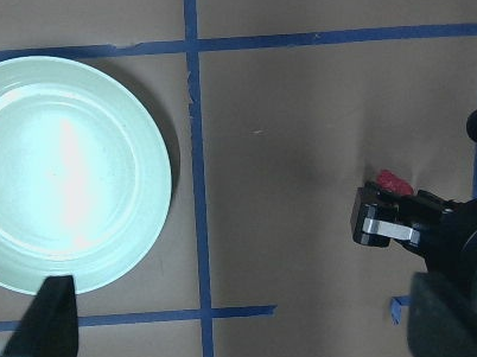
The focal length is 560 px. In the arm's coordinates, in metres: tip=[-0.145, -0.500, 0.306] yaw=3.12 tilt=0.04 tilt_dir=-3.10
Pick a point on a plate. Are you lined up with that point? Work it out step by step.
Plate: at (45, 169)
Where the gripper would land: (210, 126)
Offset right in the picture ≈ -0.136 m
Offset up in the picture ≈ -0.031 m
Picture right, in the arm's axes = (cos(yaw), sin(yaw)) = (cos(3.12), sin(3.12)) = (-1.000, 0.022)
Picture up, in the arm's axes = (-sin(yaw), cos(yaw)) = (-0.022, -1.000)
Move = offset right × picture right + offset up × picture up = -0.136 × (-1.000, 0.022) + (-0.031) × (-0.022, -1.000) = (0.137, 0.028) m
Target = tip + move = (-0.145, -0.500) + (0.137, 0.028) = (-0.008, -0.472) m
Distance to move = √(0.137² + 0.028²) = 0.140 m
Lined up (within 0.02 m)? 0.140 ≥ 0.02, so no
